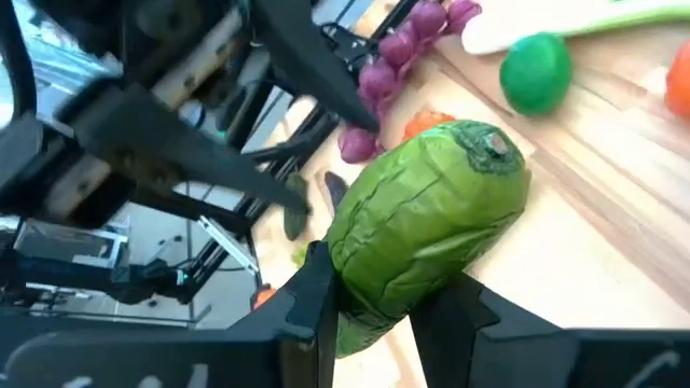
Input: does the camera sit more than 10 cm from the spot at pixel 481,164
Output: Nope
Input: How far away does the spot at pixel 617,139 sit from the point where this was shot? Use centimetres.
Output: 32.1 cm
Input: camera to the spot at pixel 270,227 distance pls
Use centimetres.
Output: 69.2 cm
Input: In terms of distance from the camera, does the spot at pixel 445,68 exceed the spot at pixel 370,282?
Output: Yep
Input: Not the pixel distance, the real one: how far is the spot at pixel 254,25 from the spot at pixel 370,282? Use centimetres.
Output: 12.8 cm
